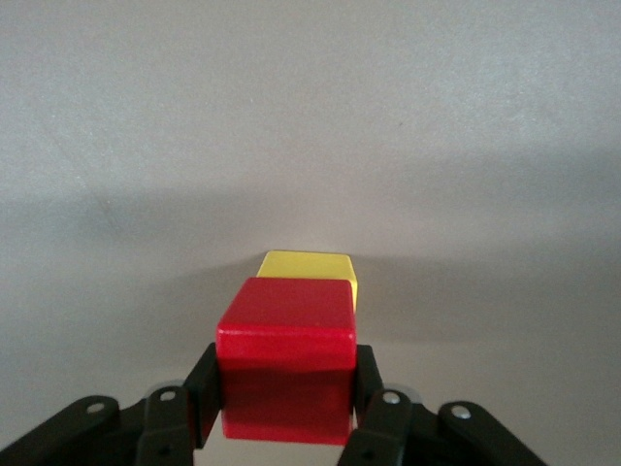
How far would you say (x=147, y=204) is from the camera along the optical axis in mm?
229

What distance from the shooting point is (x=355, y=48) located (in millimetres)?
207

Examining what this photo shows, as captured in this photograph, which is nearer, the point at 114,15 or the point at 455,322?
the point at 114,15

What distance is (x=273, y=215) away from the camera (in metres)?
0.229

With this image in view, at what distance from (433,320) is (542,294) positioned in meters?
0.071

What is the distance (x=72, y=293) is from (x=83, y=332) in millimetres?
28

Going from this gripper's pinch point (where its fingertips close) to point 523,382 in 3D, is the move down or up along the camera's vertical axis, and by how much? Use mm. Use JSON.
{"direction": "down", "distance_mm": 35}

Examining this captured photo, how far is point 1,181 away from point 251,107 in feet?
0.526

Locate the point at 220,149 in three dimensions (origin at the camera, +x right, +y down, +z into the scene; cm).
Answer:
(-5.4, -5.2, 22.1)

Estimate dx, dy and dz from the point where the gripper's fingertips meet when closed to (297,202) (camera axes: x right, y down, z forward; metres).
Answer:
(0.001, -0.083, 0.062)

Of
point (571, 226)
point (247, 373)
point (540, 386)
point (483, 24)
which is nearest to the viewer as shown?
point (247, 373)

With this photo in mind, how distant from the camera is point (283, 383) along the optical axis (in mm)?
137

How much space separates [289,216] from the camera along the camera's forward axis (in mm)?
228

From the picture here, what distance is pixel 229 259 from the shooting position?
0.235 metres

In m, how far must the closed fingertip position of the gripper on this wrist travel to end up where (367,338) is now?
0.093

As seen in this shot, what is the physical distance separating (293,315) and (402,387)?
143mm

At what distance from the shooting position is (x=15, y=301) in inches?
9.61

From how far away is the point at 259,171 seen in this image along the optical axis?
0.732 ft

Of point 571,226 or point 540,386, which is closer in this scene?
point 571,226

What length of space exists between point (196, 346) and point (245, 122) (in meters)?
0.147

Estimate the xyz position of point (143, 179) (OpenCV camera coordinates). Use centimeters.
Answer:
(-10.2, -3.5, 22.5)

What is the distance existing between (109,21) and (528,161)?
0.824ft

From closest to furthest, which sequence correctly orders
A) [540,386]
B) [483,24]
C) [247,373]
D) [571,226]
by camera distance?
[247,373], [483,24], [571,226], [540,386]

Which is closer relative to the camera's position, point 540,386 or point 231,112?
point 231,112

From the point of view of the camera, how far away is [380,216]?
22.7cm

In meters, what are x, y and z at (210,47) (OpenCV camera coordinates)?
(-0.058, -0.106, 0.209)

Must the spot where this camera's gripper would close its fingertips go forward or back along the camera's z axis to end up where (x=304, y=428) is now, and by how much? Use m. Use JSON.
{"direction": "back", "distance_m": 0.023}
